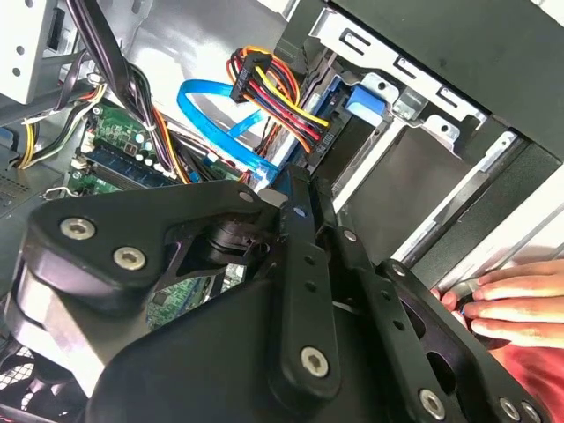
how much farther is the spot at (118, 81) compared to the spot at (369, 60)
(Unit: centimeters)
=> The gap is 6.7cm.
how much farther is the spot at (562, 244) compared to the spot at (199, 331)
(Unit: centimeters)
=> The gap is 30.6cm.
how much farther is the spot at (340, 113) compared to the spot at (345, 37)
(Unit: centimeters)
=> The gap is 3.0cm.
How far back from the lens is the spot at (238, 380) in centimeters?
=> About 6.1cm from the camera.
